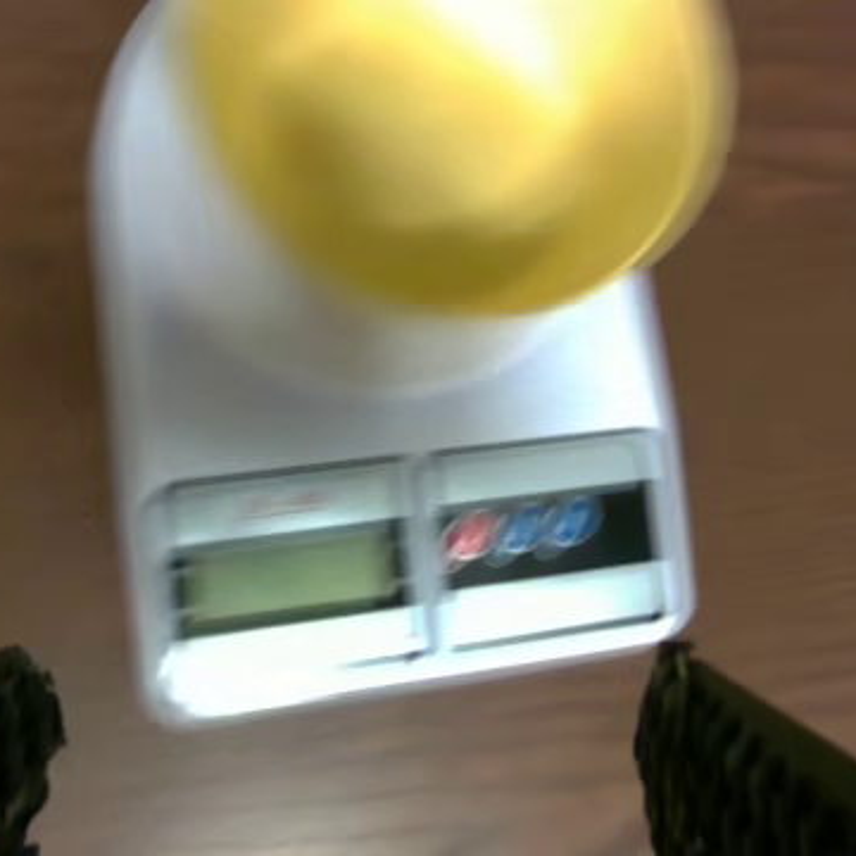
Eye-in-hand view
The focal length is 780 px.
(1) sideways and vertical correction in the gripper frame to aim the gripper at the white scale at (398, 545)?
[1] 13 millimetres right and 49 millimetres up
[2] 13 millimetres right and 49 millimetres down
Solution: 2
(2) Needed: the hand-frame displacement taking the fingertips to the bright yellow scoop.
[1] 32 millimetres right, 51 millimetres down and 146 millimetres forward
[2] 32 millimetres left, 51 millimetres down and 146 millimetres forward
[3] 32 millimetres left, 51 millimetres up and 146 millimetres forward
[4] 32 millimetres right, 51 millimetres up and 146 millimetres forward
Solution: 4
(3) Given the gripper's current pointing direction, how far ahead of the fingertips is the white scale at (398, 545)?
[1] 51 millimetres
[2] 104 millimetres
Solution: 2
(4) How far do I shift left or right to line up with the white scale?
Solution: 13 millimetres right
